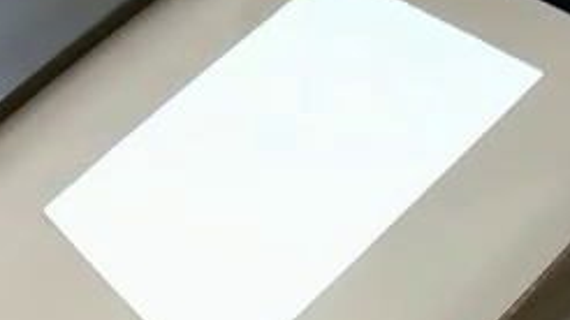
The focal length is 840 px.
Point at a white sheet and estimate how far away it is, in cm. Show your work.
Position in the image: (269, 175)
Opposite edges: (127, 303), (433, 20)
Size in pixels = sqrt((433 - 127)^2 + (303 - 20)^2) = 417 px
True size: about 29.3 cm
Depth = focal length * true size / size in pixels = 840 * 29.3 / 417 = 59.0 cm
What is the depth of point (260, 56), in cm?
61.8
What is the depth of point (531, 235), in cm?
47.7
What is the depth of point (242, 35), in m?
0.64
